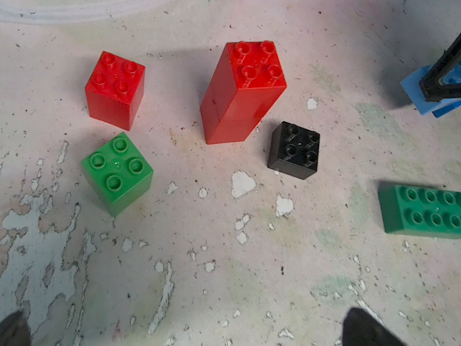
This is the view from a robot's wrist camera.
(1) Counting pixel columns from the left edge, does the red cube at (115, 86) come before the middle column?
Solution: yes
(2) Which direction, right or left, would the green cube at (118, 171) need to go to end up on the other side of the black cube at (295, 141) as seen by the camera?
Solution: right
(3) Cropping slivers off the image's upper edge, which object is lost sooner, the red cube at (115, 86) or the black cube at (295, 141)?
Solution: the red cube
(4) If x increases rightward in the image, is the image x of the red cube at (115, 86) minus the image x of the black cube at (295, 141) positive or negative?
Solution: negative
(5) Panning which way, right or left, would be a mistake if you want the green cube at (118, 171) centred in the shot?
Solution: right
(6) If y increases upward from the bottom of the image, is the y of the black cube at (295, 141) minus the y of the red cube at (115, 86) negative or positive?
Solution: negative
